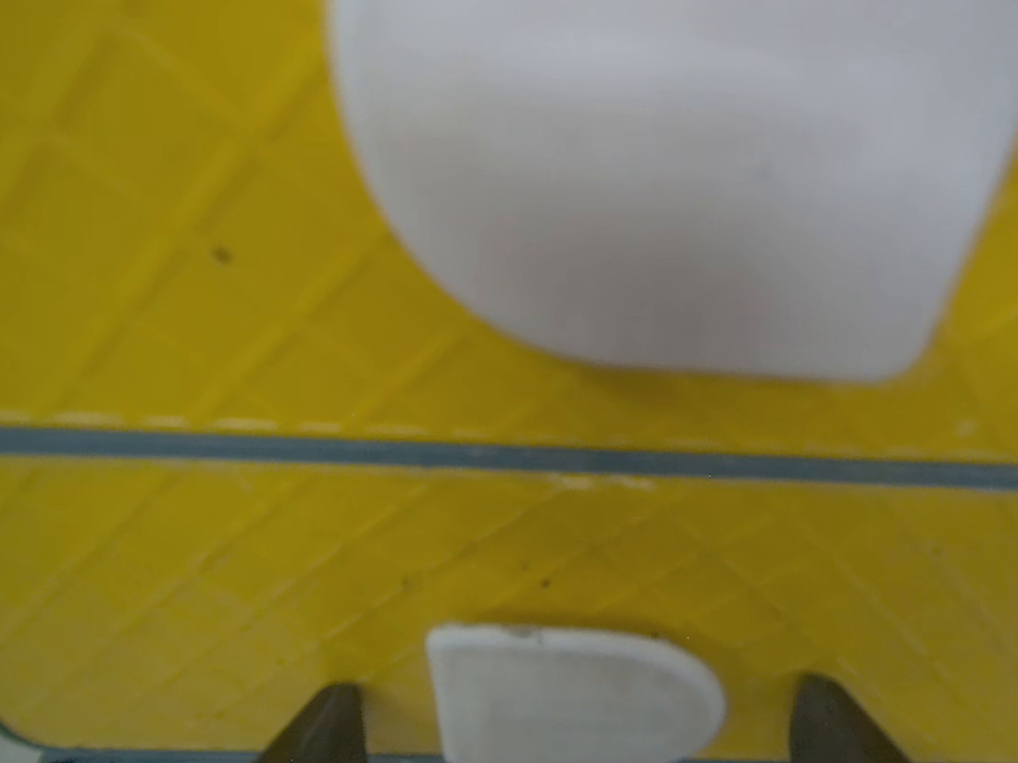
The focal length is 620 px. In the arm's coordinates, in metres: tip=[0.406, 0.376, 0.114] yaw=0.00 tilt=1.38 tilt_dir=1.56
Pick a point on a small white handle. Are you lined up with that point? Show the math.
Small white handle: pixel (575, 703)
Where the gripper would land if lowered straight down: (588, 696)
Offset right in the image ≈ -0.002 m
Offset up in the image ≈ -0.004 m
Image right, in the arm's axes = (cos(yaw), sin(yaw)) = (cos(0.00), sin(0.00)) = (1.000, 0.000)
Image up, in the arm's axes = (-sin(yaw), cos(yaw)) = (0.000, 1.000)
Move = offset right * image right + offset up * image up = -0.002 * (1.000, 0.000) + (-0.004) * (0.000, 1.000) = (-0.002, -0.004) m
Target = tip + move = (0.406, 0.376) + (-0.002, -0.004) = (0.404, 0.372) m
Distance to move = sqrt((-0.002)^2 + (-0.004)^2) = 0.004 m
Lined up (within 0.02 m)? 0.004 < 0.02, so yes
